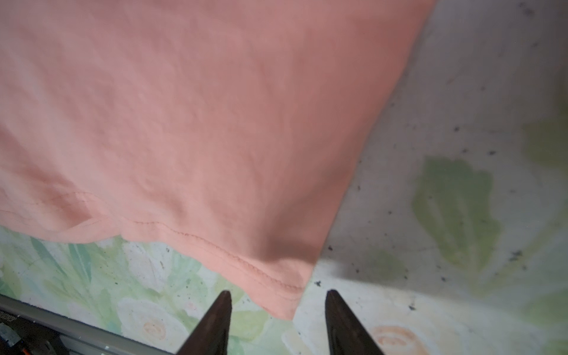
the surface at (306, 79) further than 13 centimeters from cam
no
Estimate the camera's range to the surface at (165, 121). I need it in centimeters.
Looks like 8.7 centimeters.
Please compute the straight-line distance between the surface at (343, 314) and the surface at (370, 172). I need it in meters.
approx 0.054 meters
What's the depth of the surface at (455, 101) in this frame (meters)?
Roughly 0.070 meters.
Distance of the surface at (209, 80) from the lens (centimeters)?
That's 7.8 centimeters.
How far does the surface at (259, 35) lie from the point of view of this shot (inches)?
It's 2.7 inches away.
